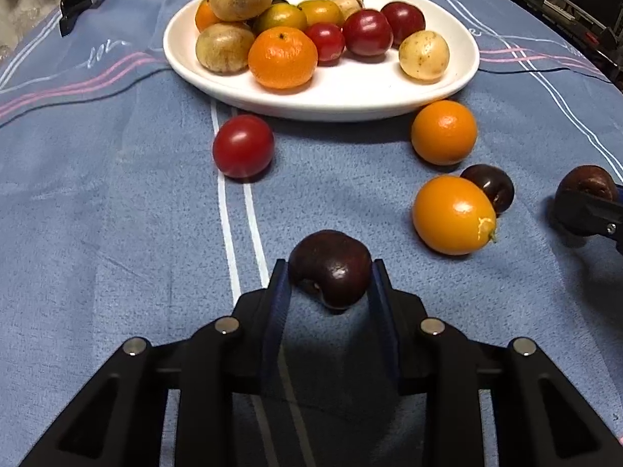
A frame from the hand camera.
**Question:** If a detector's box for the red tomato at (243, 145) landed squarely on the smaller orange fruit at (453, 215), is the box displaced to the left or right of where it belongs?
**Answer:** right

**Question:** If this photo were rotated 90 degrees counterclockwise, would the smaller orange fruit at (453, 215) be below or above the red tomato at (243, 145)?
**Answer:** above

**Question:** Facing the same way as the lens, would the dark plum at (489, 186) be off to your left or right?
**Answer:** right

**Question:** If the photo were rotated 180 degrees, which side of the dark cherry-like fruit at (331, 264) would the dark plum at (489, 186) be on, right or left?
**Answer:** left

